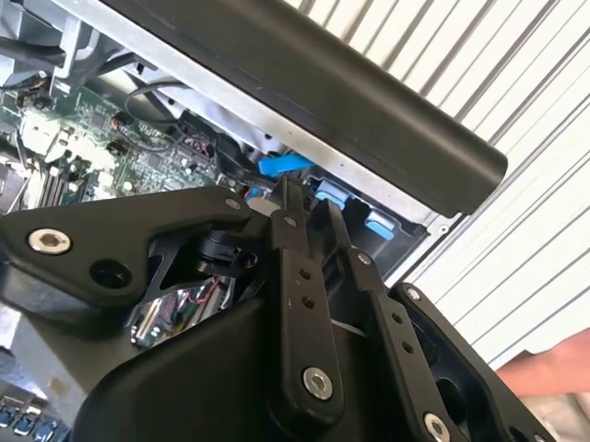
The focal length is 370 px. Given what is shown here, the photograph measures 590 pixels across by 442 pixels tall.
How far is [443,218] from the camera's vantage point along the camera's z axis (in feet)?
0.595

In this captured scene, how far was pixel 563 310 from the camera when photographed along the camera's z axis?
395 mm

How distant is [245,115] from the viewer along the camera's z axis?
0.166 metres

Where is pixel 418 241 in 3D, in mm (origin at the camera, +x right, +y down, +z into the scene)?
(67, 12, 195)

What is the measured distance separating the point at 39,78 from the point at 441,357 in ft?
1.242

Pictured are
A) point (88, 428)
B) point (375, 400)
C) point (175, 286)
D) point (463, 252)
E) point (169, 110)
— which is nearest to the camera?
point (88, 428)

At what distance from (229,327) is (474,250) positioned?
1.155 ft

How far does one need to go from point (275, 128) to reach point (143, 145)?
0.716 ft

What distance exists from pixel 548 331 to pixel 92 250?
0.488 m

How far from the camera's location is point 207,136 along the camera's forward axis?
324 millimetres

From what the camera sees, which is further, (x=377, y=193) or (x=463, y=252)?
(x=463, y=252)

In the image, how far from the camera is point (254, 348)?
77 millimetres

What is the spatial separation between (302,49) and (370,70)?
31 mm

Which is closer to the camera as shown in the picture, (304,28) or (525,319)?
(304,28)

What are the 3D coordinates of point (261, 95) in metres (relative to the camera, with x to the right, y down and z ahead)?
(-0.014, -0.055, 0.161)

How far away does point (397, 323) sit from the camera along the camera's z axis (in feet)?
0.306

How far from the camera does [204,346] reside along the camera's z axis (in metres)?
0.072

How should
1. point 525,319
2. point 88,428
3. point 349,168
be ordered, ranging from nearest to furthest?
point 88,428 → point 349,168 → point 525,319

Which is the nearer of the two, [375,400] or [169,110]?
[375,400]

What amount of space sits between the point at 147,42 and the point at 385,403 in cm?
16.2

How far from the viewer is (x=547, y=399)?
595mm

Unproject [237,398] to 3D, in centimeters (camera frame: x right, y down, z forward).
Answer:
(-1.0, 3.2, 6.5)

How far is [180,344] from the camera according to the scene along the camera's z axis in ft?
0.229
